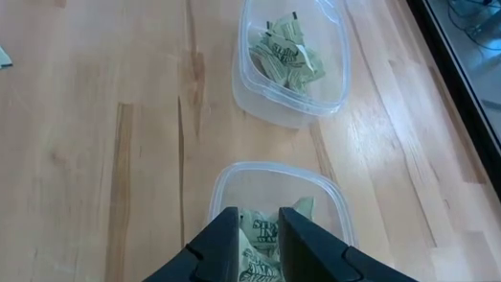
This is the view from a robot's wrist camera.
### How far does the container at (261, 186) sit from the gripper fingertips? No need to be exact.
3 inches

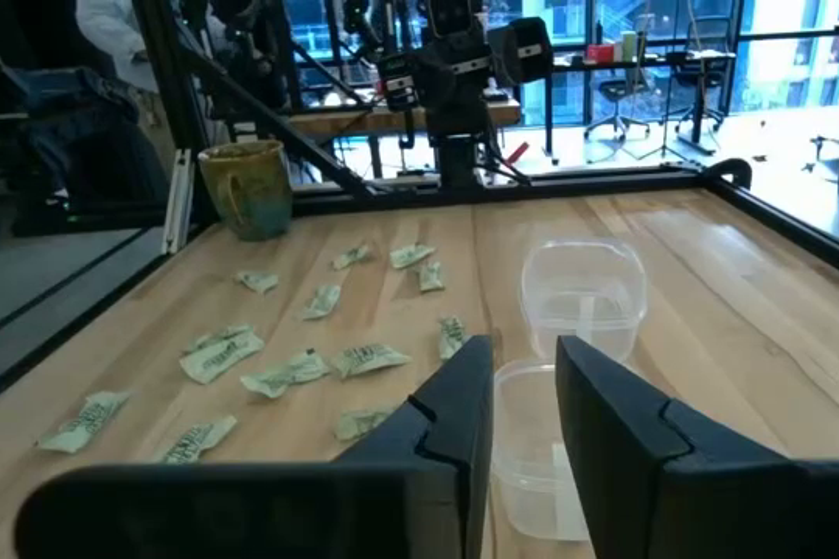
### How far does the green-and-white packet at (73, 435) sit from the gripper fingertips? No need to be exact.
14 inches

